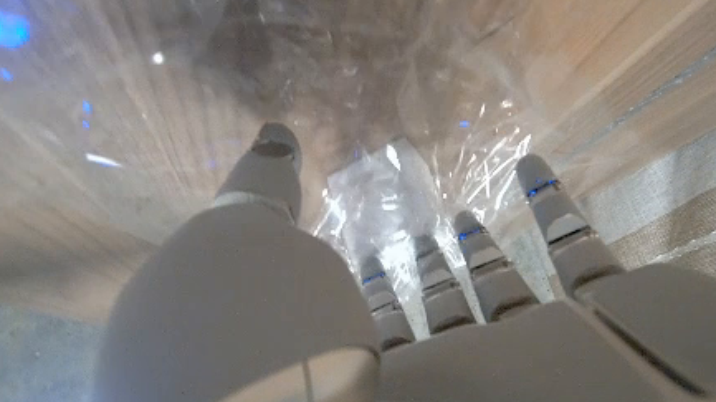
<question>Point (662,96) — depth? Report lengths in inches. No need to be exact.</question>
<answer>Roughly 10 inches</answer>
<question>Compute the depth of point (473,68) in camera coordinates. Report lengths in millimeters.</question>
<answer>Roughly 169 millimeters</answer>
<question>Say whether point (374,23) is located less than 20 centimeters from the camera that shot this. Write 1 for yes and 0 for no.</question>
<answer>1</answer>
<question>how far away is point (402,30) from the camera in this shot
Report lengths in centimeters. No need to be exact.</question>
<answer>Roughly 14 centimeters</answer>
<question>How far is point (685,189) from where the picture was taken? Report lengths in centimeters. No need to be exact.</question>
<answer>Roughly 46 centimeters</answer>
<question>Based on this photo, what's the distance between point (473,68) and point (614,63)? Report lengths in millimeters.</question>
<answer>Roughly 92 millimeters</answer>
